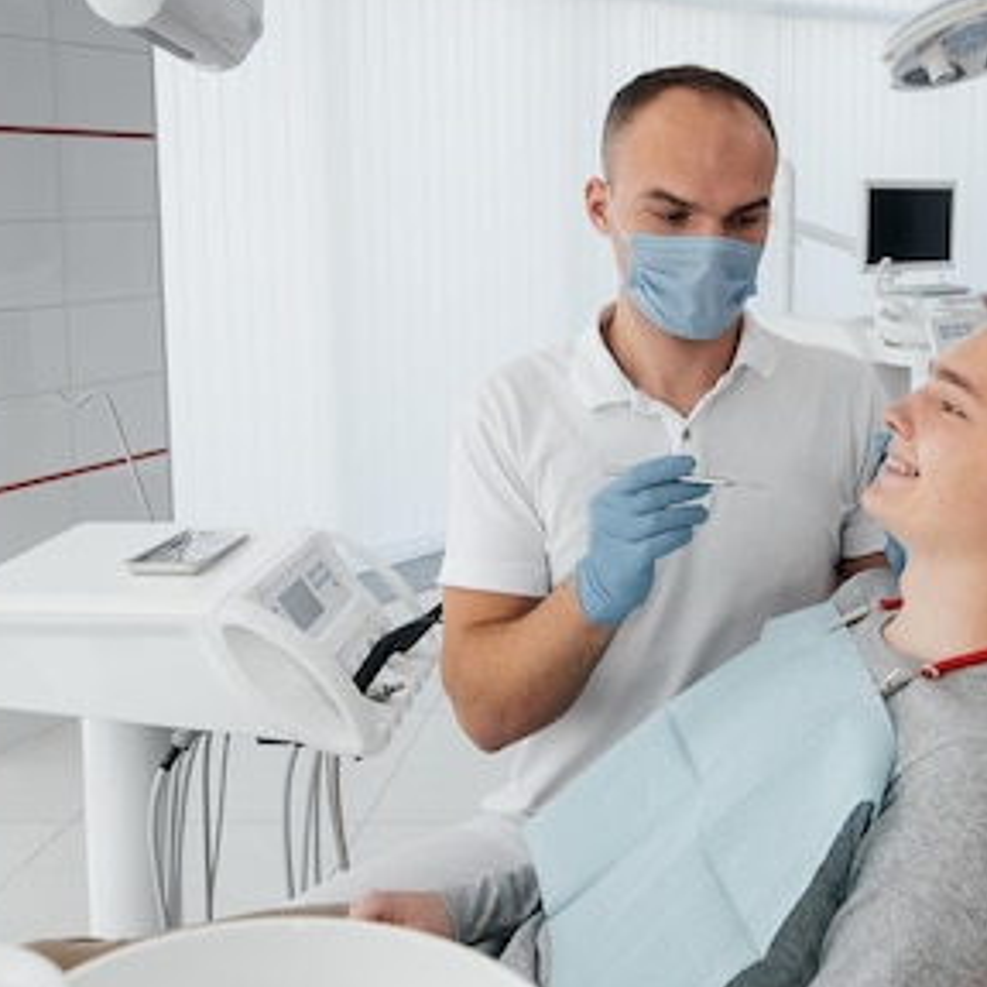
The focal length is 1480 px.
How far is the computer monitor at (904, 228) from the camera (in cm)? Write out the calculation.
Opposite edges: (864, 223), (954, 223)
Real size ~ 29.5 cm
Apparent size = 954 - 864 = 90 px
Depth = focal length * real size / apparent size = 1480 * 29.5 / 90 = 485.1 cm
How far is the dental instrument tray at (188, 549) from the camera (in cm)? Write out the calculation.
Opposite edges: (128, 568), (248, 535)
Real size ~ 13.7 cm
Apparent size = sqrt((248 - 128)**2 + (568 - 535)**2) = 124 px
Depth = focal length * real size / apparent size = 1480 * 13.7 / 124 = 163.5 cm
